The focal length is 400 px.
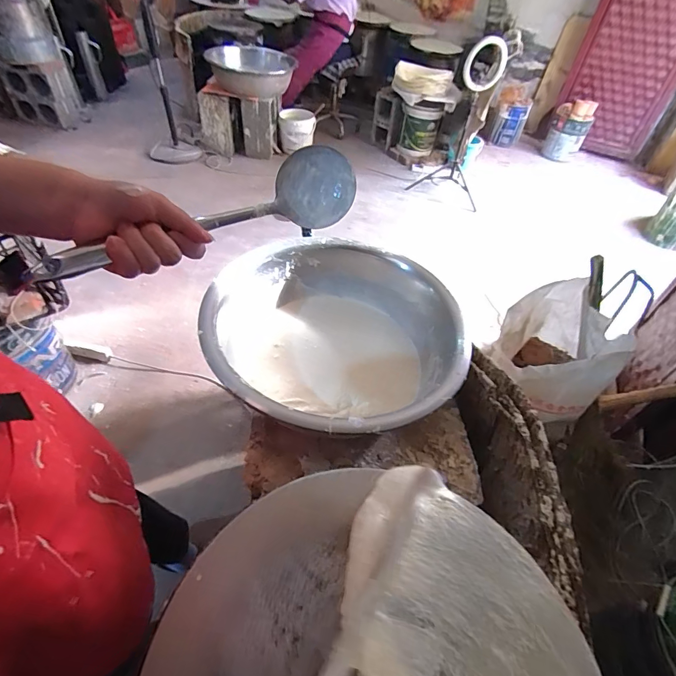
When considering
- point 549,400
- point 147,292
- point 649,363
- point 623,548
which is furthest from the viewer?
point 147,292

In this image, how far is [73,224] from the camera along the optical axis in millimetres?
328

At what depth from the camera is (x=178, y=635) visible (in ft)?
1.136

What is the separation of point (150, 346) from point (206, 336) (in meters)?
1.133

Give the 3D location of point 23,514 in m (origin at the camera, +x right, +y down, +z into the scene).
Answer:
(-0.301, 0.169, 0.381)

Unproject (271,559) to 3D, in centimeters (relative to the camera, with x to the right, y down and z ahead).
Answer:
(-6.5, 21.7, 39.1)

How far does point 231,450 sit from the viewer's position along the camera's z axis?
1.387 meters

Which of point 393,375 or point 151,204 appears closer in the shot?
point 151,204

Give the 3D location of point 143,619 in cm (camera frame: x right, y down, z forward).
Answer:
(-30.7, 44.4, 63.0)

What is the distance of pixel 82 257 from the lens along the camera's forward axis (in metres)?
0.333

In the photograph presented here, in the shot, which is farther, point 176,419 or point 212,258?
point 212,258

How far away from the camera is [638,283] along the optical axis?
138.5 centimetres

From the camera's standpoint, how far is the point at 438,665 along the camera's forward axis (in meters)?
0.338

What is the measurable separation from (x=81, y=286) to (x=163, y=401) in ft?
2.519

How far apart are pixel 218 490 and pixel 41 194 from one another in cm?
114.0

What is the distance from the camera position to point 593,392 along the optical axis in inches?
38.87

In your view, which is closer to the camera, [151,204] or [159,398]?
[151,204]

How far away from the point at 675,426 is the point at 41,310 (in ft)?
6.839

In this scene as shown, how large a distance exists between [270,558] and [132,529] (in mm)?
384

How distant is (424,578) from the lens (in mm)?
383

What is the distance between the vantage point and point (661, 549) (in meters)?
1.234

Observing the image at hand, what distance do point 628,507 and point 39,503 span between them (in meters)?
1.653

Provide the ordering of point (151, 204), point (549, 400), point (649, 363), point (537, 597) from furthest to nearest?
point (649, 363), point (549, 400), point (537, 597), point (151, 204)
